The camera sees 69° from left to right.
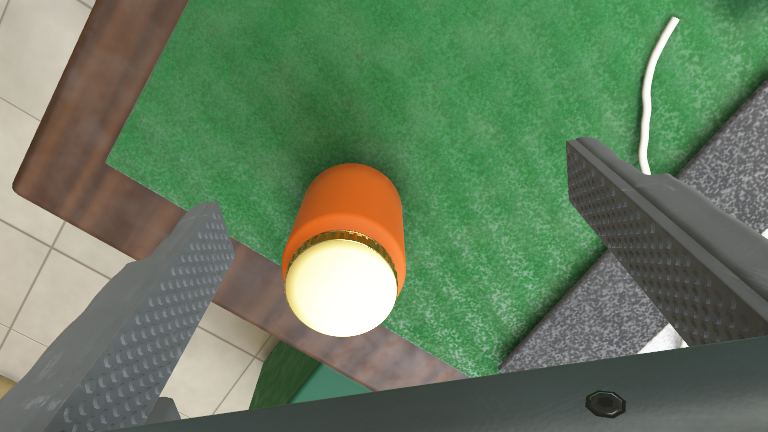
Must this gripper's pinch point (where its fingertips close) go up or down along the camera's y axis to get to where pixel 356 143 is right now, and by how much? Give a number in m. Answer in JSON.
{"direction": "up", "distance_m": 0.072}

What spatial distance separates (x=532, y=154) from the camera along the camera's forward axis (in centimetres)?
59.9

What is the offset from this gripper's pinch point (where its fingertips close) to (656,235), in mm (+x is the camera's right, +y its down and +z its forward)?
(62, 10, -75)

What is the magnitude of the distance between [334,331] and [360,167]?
0.616ft

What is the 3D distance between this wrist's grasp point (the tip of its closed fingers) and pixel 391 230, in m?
0.275

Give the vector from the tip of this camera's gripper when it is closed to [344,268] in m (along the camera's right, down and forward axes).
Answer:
(-0.036, 0.048, 0.242)

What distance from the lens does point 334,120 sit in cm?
58.5

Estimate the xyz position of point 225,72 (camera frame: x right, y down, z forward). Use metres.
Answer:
(-0.162, -0.146, 0.566)

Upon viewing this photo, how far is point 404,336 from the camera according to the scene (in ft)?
2.266

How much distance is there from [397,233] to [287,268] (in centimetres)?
10.4

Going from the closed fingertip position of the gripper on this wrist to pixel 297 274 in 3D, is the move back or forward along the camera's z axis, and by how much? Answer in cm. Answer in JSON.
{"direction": "forward", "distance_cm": 24.4}

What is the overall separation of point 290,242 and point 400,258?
0.096m

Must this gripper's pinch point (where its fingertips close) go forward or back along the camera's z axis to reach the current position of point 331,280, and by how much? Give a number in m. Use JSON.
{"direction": "forward", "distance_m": 0.246}

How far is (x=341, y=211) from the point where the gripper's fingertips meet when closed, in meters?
0.266

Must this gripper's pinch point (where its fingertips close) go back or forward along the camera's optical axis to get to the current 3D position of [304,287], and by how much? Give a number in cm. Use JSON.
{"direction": "forward", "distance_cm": 24.9}

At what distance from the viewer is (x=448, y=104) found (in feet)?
1.896

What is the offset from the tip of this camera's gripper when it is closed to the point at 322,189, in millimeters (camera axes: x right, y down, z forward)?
(-63, -20, 329)

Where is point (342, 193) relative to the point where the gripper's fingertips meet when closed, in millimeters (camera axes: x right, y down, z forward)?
(-42, -15, 303)

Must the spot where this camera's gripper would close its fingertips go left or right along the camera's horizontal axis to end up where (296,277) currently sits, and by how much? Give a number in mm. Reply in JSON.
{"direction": "left", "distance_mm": 75}

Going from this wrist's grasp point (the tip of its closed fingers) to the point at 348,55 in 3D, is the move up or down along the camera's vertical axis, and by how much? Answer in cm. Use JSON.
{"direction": "up", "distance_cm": 15.6}
